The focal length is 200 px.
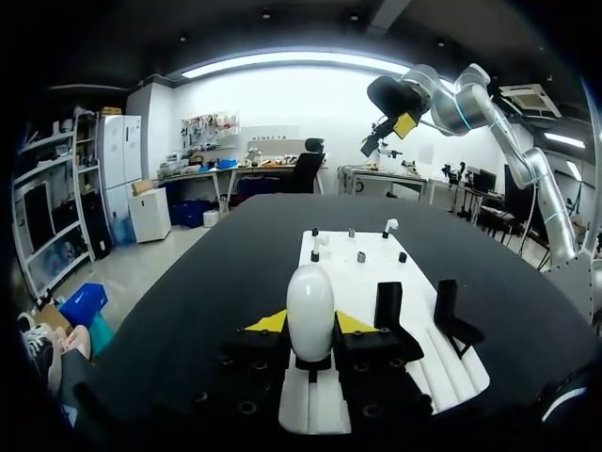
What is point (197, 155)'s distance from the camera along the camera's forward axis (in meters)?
2.721

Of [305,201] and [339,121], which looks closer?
[305,201]

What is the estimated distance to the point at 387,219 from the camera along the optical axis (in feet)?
1.476

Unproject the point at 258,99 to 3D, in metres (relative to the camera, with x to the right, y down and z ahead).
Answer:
(-0.892, -2.170, 2.490)

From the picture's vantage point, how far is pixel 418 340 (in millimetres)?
134

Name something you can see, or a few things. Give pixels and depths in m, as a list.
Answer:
- white earbud case [310,310]: 0.086 m

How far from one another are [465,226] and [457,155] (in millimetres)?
3550

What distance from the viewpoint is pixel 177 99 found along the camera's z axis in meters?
2.321

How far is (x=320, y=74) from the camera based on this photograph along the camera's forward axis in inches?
93.46

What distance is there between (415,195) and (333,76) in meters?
2.405

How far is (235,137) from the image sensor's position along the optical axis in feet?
8.818

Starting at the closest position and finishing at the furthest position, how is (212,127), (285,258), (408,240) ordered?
(285,258), (408,240), (212,127)

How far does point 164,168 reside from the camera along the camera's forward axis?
2246 mm

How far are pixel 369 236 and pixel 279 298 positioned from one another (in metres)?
0.198

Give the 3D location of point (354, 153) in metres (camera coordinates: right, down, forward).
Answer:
(0.607, -1.298, 2.837)

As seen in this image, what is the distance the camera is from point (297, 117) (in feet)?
8.626

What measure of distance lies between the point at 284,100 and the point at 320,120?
0.658 metres

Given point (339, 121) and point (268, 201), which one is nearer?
point (268, 201)
